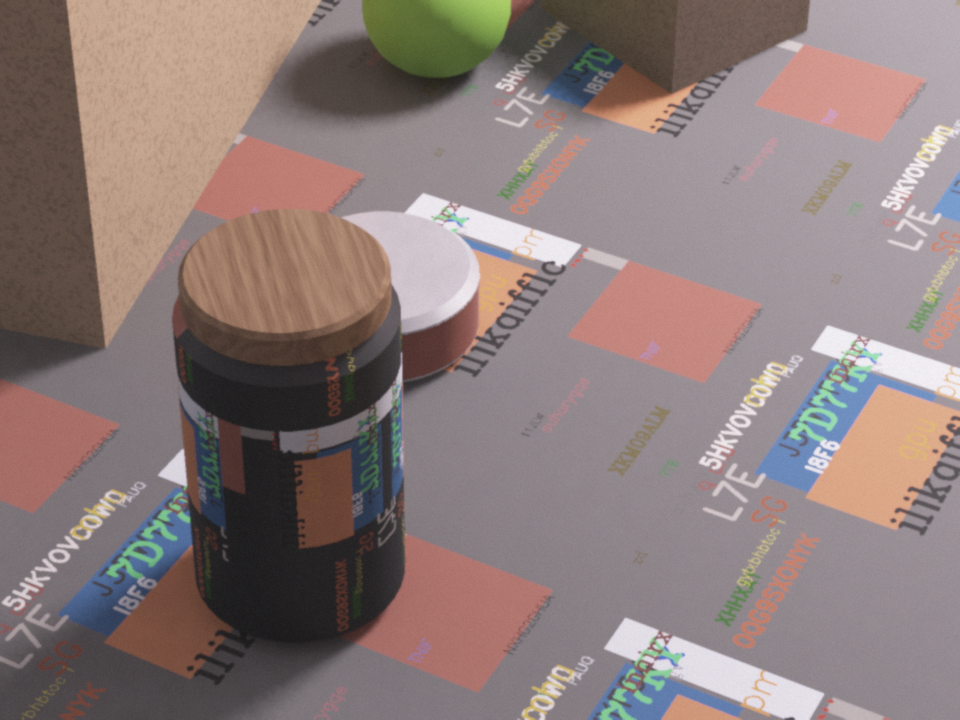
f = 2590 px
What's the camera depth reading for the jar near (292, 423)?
Approximately 913 millimetres.
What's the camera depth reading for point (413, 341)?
Approximately 1092 millimetres.
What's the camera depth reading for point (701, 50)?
Approximately 1275 millimetres.
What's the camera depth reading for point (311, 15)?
Approximately 1332 millimetres.
